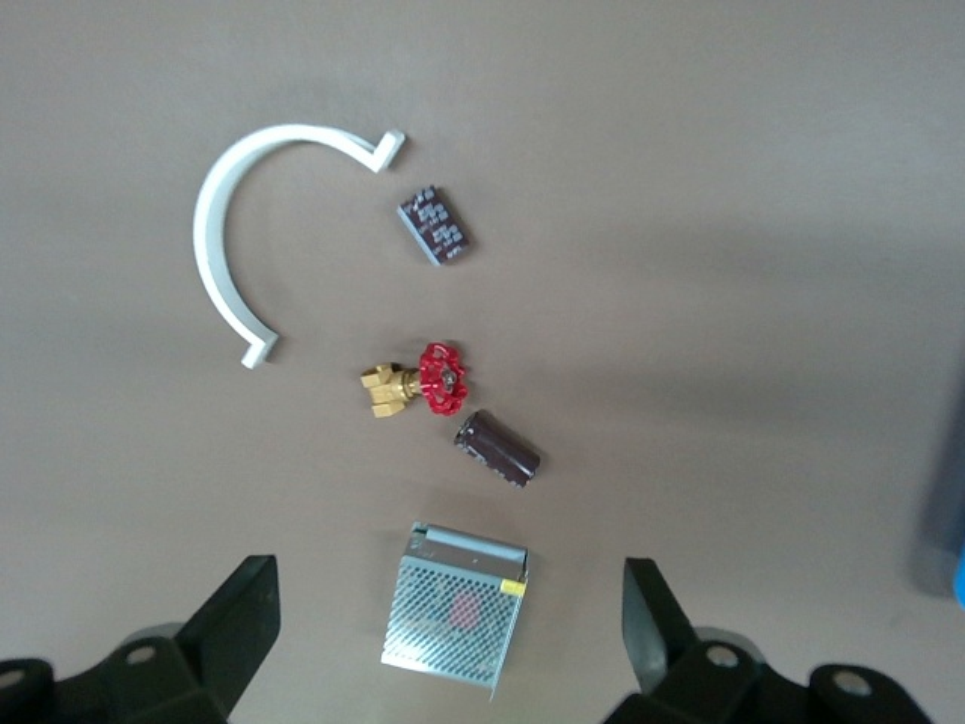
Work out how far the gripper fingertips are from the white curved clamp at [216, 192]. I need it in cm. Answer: about 34.6 cm
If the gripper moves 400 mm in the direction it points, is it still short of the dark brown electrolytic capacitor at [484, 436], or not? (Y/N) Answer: N
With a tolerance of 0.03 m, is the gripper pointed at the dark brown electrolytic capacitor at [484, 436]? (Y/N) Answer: Y
